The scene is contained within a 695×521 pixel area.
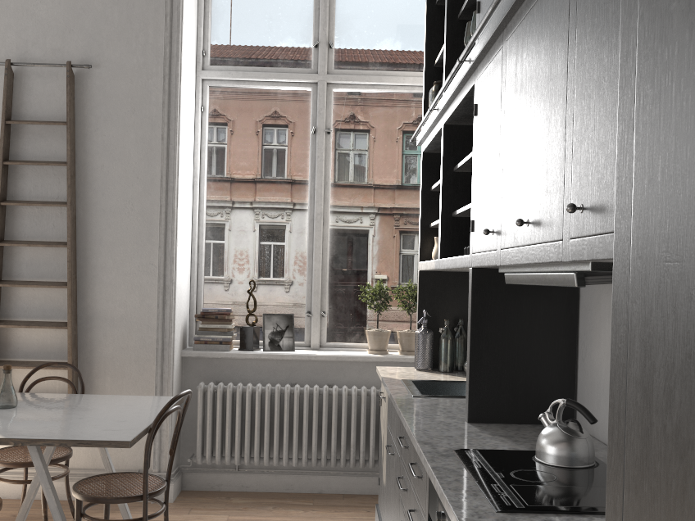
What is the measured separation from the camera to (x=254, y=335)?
4.96 metres

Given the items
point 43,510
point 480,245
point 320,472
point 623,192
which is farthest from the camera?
point 320,472

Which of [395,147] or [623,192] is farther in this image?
[395,147]

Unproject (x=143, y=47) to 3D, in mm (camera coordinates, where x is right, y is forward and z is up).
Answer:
(-1307, 4685, 1363)

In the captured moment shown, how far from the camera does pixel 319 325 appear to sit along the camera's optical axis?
16.9 feet

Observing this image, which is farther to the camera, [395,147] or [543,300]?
[395,147]

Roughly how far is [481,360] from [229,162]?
302 centimetres

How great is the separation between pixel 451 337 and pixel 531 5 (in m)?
2.41

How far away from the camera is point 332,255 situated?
5194 mm

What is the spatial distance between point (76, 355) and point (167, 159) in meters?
1.38

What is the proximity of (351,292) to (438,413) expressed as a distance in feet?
7.78

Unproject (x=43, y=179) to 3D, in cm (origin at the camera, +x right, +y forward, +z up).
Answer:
(-195, 465, 52)

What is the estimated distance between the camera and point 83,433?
3.08m

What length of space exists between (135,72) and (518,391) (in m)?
3.28

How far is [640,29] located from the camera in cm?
80

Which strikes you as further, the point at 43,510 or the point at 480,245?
the point at 43,510

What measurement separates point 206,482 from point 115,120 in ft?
8.12

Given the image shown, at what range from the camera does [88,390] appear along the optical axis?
15.2 ft

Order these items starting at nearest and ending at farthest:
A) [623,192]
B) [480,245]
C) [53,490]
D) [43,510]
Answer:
[623,192]
[480,245]
[53,490]
[43,510]

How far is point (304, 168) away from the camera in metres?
5.20

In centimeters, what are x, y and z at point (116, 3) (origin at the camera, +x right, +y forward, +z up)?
(-148, 468, 165)

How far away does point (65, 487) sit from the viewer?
13.7 ft

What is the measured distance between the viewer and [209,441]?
473 cm
